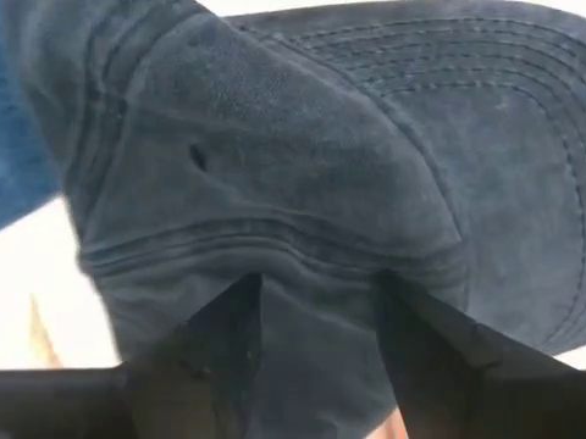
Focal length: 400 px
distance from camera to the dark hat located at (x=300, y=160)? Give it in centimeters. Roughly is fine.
11cm
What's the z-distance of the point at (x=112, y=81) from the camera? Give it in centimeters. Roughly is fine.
11cm
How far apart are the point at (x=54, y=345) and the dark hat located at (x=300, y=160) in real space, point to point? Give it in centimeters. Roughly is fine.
14cm
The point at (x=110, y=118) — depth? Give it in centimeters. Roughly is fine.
11cm
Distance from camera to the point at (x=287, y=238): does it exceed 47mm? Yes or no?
Yes
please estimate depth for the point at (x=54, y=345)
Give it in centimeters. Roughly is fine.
17cm
